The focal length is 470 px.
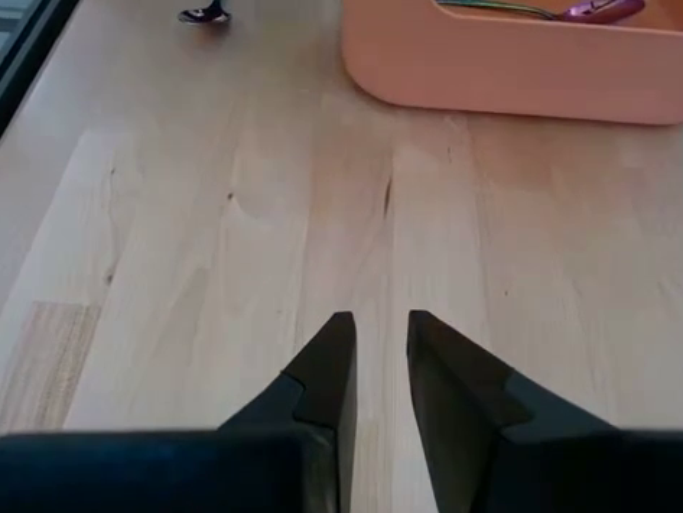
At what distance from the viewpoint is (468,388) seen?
0.230 ft

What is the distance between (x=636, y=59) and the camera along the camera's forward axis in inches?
9.73

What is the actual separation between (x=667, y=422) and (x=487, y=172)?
0.153 metres

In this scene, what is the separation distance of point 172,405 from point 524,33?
0.243 m

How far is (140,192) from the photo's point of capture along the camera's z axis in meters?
0.257

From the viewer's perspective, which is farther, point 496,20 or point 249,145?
point 249,145

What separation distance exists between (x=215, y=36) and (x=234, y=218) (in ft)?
0.508

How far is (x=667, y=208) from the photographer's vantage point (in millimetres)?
274

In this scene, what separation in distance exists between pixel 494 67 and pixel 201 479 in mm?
268

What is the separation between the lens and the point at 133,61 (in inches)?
12.17

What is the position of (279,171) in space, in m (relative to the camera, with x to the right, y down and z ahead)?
(-0.036, -0.049, 0.270)

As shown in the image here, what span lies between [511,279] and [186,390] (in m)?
0.168

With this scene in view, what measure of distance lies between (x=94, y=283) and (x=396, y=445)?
0.163 m

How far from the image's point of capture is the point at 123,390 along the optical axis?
20.5cm

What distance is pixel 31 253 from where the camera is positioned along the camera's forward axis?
23.5 centimetres

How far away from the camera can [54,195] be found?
25.3 centimetres

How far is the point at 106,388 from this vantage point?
0.205 meters

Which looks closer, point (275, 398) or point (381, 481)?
point (275, 398)

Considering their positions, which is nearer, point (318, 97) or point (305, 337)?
point (305, 337)

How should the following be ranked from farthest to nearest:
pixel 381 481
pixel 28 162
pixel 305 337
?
pixel 28 162
pixel 305 337
pixel 381 481

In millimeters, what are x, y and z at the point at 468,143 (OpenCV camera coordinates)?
(77, -69, 289)

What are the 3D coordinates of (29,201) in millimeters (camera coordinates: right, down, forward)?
(-170, -30, 250)

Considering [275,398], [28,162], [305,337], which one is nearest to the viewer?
[275,398]
